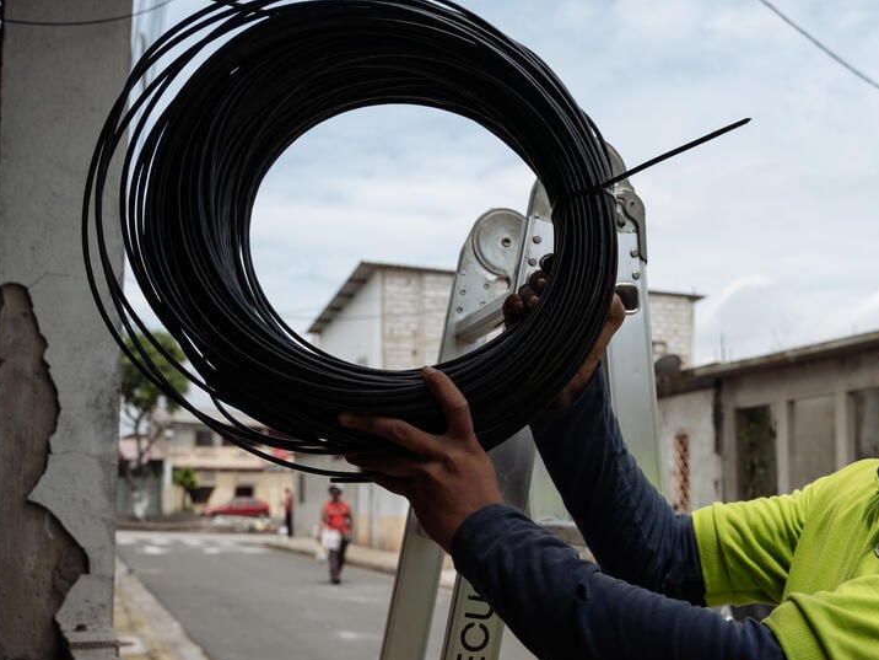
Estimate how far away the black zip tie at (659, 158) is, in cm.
146.1
